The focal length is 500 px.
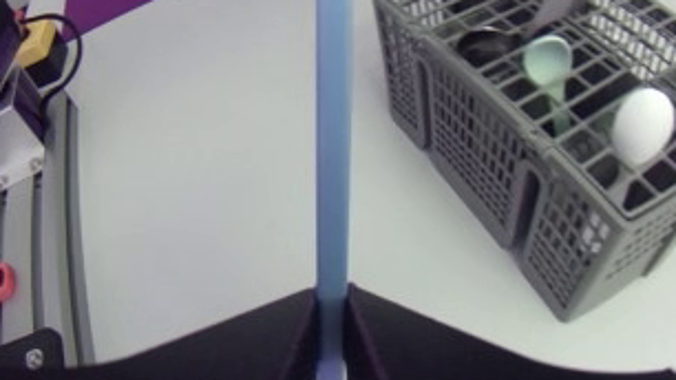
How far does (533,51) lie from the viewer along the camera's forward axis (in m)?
0.215

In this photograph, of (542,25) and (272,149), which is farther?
(272,149)

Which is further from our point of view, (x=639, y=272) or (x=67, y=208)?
(x=67, y=208)

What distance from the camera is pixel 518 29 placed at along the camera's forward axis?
24.9 centimetres

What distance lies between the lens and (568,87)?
9.05 inches

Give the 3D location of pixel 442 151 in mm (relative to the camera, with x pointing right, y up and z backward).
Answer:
(70, 26, -331)

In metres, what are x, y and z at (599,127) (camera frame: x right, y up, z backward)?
(0.119, 0.028, -0.206)

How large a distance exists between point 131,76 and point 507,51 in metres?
0.400

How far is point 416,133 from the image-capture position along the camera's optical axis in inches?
14.05

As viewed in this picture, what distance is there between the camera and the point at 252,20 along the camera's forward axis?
1.672ft

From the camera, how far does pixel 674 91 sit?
0.206 metres

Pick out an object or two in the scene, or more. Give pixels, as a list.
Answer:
- thin blue utensil [334, 58]

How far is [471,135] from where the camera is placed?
0.276 metres

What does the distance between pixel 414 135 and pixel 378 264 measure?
10.1 cm

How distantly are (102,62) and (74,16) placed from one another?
0.558 feet

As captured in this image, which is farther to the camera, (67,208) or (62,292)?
(67,208)

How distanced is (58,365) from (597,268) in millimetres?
304

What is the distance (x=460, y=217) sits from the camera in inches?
12.94
